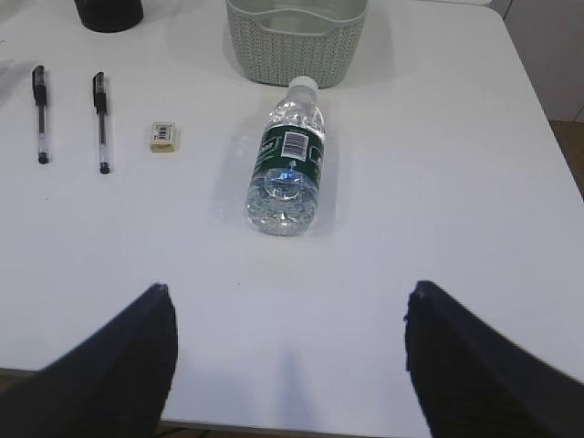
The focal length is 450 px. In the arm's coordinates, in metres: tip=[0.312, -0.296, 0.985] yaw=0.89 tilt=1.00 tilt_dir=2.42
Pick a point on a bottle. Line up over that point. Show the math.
Bottle: pixel (283, 192)
Spot straight below the gripper: (266, 414)
Gap right in the image: about 0.011 m
Gap up in the image: about 0.157 m
Image right, in the arm's axes = (cos(yaw), sin(yaw)) = (cos(0.89), sin(0.89)) = (0.629, 0.777)
Image up, in the arm's axes = (-sin(yaw), cos(yaw)) = (-0.777, 0.629)
Move = gap right * image right + gap up * image up = 0.011 * (0.629, 0.777) + 0.157 * (-0.777, 0.629) = (-0.115, 0.107) m
Goal = tip + move = (0.312, -0.296) + (-0.115, 0.107) = (0.197, -0.189) m
Length of the move = sqrt((-0.115)^2 + 0.107^2) = 0.157 m
Lined up already (within 0.02 m)? 0.157 >= 0.02, so no
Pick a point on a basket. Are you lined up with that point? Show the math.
Basket: pixel (285, 40)
Spot straight below the gripper: (266, 414)
Gap right in the image: about 0.014 m
Gap up in the image: about 0.345 m
Image right, in the arm's axes = (cos(yaw), sin(yaw)) = (cos(0.89), sin(0.89)) = (0.629, 0.777)
Image up, in the arm's axes = (-sin(yaw), cos(yaw)) = (-0.777, 0.629)
Move = gap right * image right + gap up * image up = 0.014 * (0.629, 0.777) + 0.345 * (-0.777, 0.629) = (-0.259, 0.228) m
Goal = tip + move = (0.312, -0.296) + (-0.259, 0.228) = (0.053, -0.068) m
Length of the move = sqrt((-0.259)^2 + 0.228^2) = 0.345 m
Lined up (within 0.02 m)? 0.345 >= 0.02, so no
